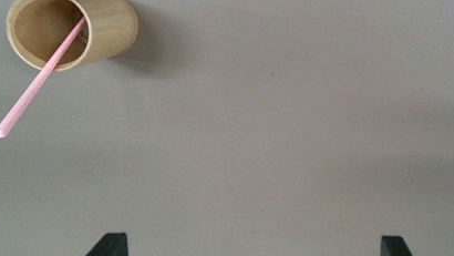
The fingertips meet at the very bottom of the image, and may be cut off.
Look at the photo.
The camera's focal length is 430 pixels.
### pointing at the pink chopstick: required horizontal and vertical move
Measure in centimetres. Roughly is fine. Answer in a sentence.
The sideways and vertical offset from the gripper's axis to the pink chopstick is 22 cm to the left and 1 cm up.

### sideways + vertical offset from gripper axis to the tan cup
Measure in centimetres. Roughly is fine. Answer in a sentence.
Aiming the tool tip at the tan cup without moving forward requires 25 cm to the left and 10 cm up.

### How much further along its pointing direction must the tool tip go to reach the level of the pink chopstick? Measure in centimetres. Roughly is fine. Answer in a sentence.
The forward offset of the pink chopstick from the gripper's fingertips along the approach axis is 19 cm.

